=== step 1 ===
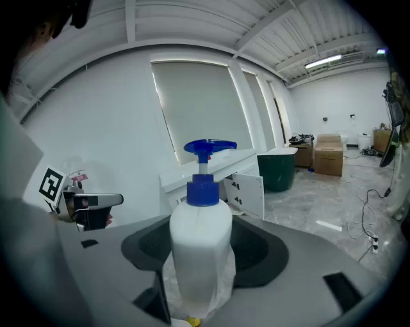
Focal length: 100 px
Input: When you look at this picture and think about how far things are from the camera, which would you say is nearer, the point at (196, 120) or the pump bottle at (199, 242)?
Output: the pump bottle at (199, 242)
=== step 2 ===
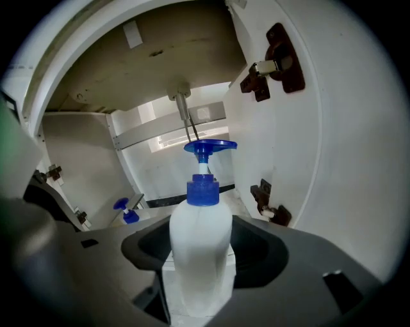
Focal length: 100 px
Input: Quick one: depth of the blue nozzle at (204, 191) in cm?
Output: ~7.8 cm
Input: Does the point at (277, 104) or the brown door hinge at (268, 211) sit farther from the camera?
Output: the brown door hinge at (268, 211)
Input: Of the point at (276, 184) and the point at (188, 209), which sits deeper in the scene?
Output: the point at (276, 184)
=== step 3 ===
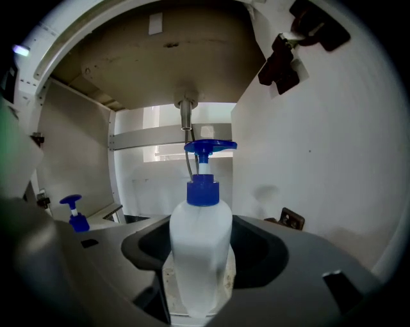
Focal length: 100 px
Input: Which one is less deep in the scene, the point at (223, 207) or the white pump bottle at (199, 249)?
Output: the white pump bottle at (199, 249)
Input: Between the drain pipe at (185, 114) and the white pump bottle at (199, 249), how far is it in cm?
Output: ~30.6 cm
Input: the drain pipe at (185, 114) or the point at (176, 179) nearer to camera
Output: the drain pipe at (185, 114)
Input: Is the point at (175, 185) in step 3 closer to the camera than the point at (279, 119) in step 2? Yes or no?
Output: no
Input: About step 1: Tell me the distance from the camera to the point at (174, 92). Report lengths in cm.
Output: ~117.0 cm
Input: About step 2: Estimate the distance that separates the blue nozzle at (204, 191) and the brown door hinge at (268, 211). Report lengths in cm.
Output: ~11.2 cm
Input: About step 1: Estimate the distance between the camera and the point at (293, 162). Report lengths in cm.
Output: ~107.0 cm
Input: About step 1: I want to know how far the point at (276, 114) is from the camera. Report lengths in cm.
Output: ~226.6 cm
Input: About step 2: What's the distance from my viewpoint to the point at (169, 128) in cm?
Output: ~46.1 cm
